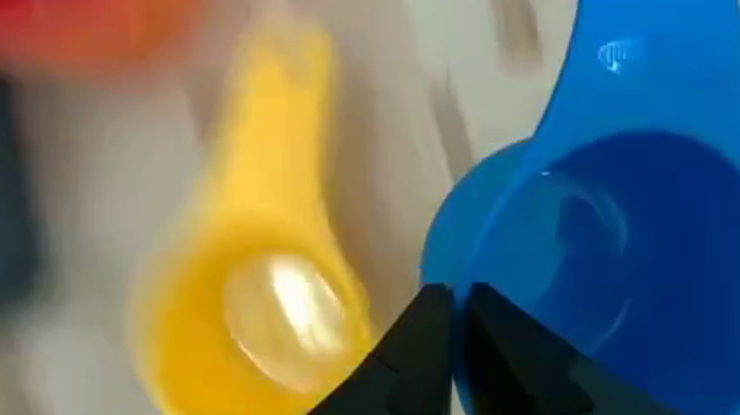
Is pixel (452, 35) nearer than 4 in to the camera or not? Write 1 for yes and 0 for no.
0
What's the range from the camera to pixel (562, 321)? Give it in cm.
roughly 12.9 cm
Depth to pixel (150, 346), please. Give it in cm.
roughly 20.4 cm
